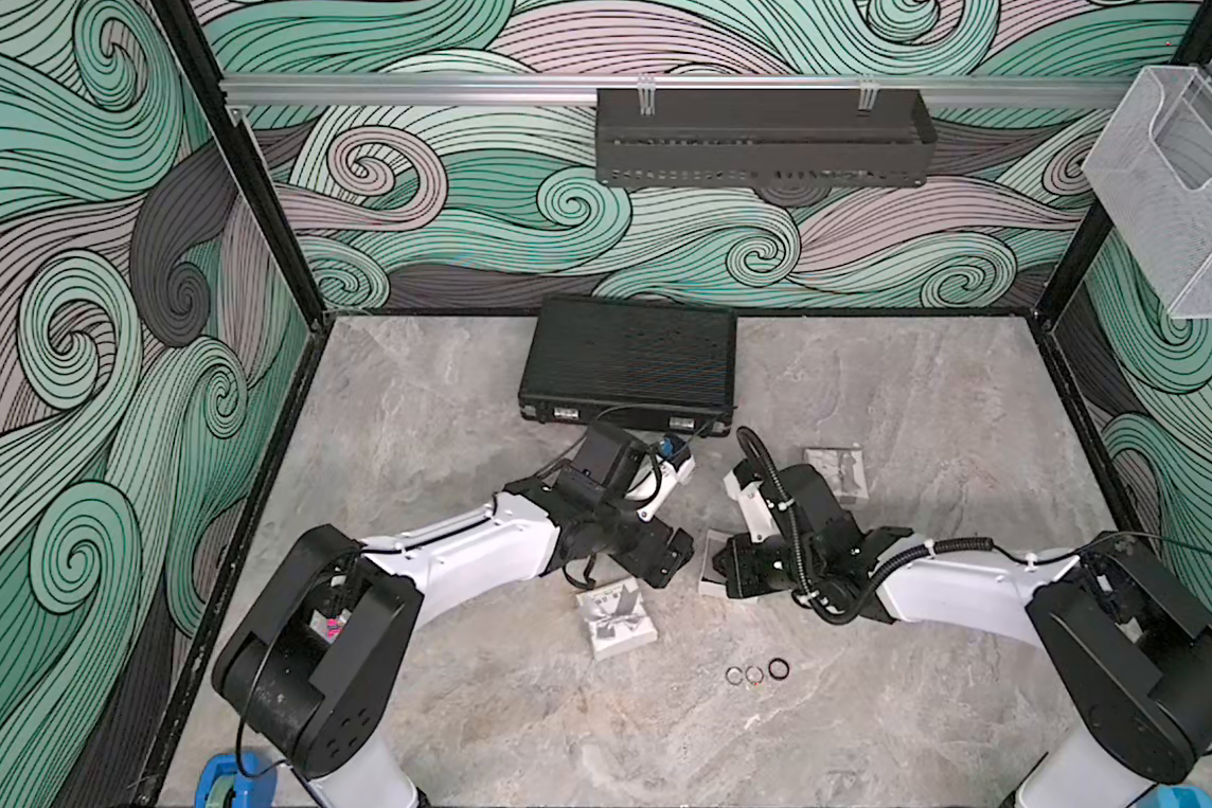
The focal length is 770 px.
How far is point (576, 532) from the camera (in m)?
0.668
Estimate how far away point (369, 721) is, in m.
0.483
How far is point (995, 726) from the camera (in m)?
0.832
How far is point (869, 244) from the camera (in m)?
1.194
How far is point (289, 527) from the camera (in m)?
0.995
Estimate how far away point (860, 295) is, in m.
1.258
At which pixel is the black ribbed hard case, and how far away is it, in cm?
(674, 345), 111.0 cm
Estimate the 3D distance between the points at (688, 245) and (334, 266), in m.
0.560
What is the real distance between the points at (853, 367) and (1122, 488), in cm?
40.4
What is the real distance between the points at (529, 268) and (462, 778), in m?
0.722
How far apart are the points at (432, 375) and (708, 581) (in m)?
0.529
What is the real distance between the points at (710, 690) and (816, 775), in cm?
13.6
